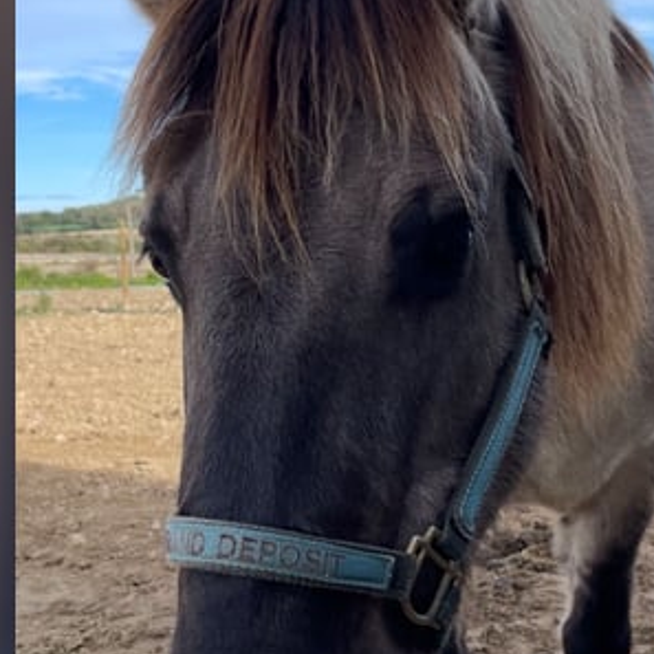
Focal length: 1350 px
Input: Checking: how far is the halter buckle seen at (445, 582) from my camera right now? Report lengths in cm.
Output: 82.6 cm
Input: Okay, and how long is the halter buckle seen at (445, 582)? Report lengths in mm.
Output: 60 mm
